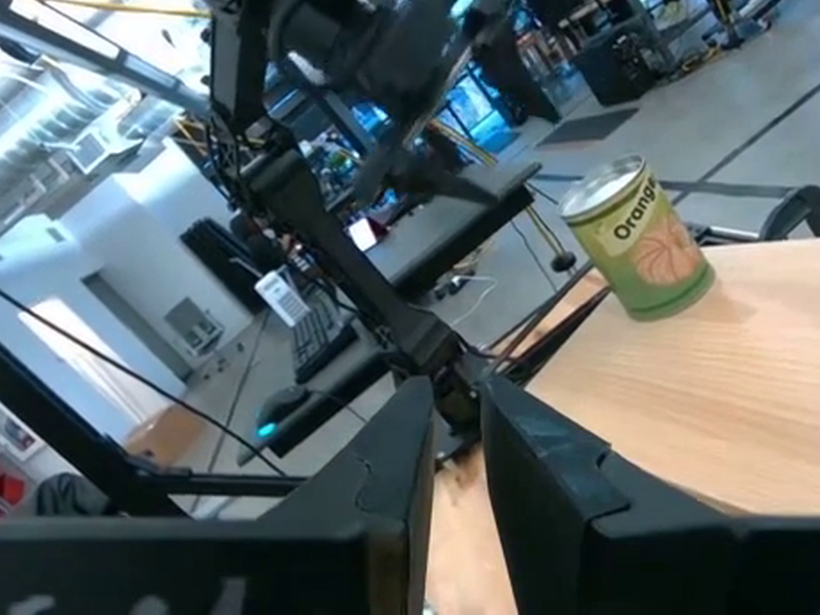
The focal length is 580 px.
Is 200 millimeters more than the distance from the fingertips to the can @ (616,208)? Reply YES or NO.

NO

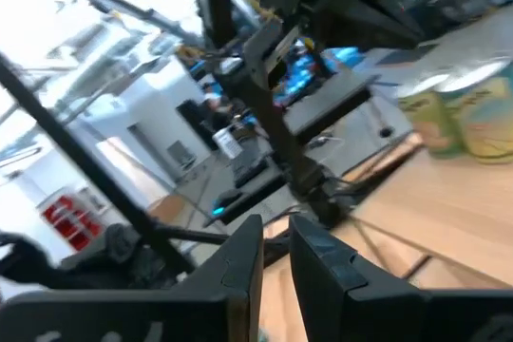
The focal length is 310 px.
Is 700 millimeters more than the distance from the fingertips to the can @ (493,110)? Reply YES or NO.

YES

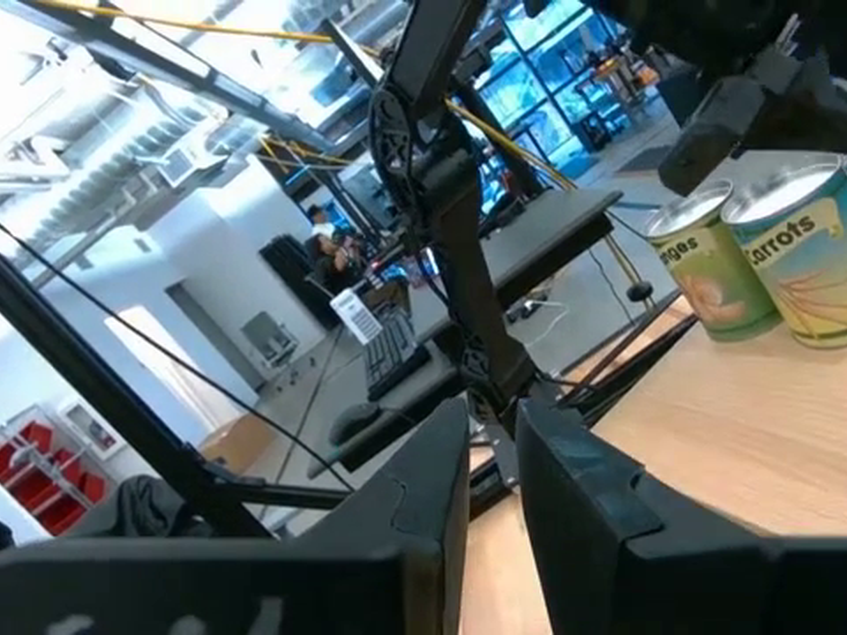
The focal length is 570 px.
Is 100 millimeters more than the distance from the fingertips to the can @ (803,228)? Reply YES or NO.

NO

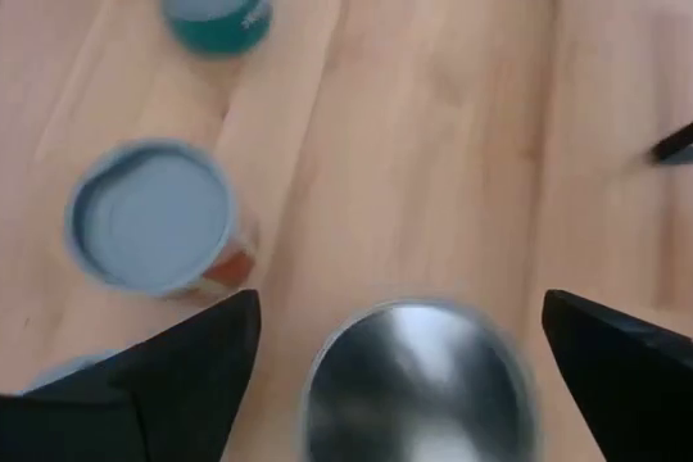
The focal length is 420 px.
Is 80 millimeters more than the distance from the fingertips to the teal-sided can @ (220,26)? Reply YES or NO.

NO

